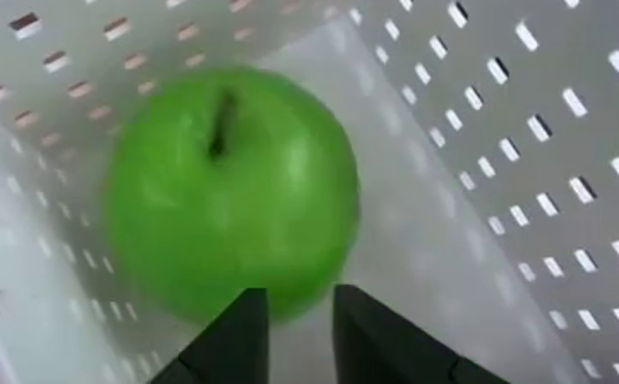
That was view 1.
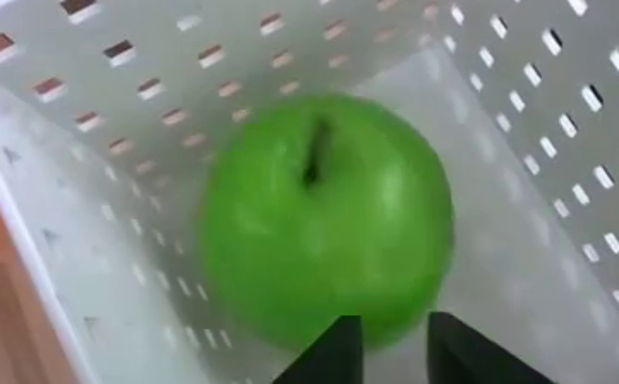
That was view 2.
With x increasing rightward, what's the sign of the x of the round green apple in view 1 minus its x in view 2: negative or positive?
Negative
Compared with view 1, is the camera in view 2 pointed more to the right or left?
Left
